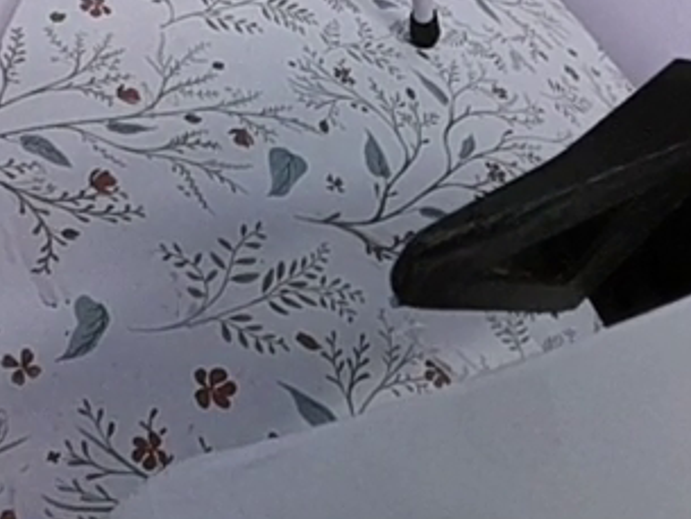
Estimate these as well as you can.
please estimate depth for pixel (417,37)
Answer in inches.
18.8 inches
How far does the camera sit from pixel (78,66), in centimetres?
32.1 centimetres
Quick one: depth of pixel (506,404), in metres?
0.101 metres
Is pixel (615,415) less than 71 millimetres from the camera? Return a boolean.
false
